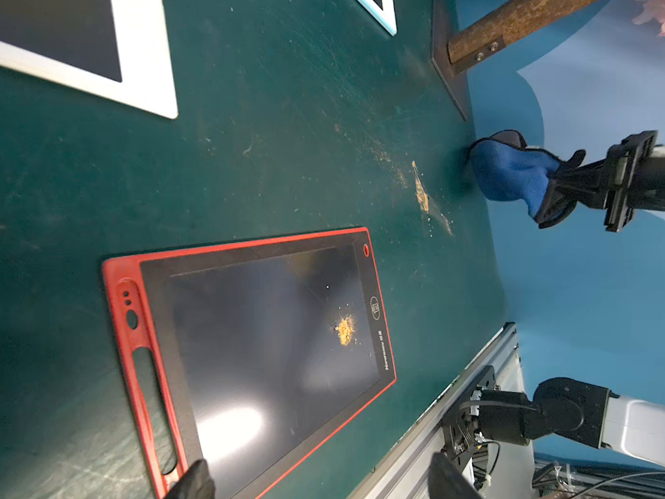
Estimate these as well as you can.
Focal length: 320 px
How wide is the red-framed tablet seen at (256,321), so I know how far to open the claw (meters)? Best guess: 0.144 m.
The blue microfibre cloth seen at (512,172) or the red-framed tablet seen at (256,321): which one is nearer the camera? The red-framed tablet is the nearer one.
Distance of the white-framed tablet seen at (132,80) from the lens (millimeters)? Somewhere near 162 mm.
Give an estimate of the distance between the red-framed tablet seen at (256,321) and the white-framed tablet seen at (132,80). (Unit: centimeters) About 13.8 cm apart.
